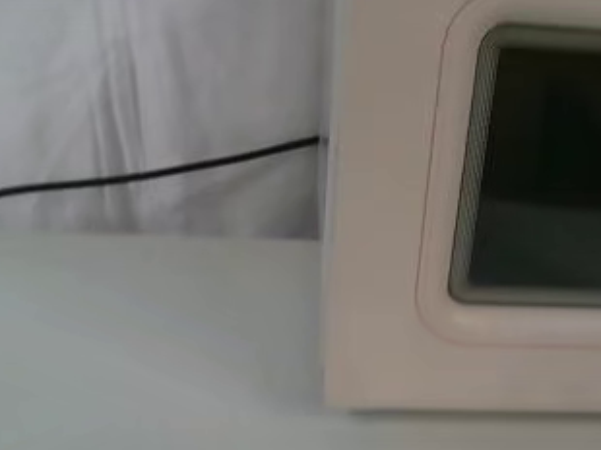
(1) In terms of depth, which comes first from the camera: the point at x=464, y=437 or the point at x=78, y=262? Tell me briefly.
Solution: That's the point at x=464, y=437.
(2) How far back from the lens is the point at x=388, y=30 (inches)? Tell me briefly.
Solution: It's 11.5 inches away.
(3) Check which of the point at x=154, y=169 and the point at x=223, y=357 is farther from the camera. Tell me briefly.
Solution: The farther one is the point at x=154, y=169.
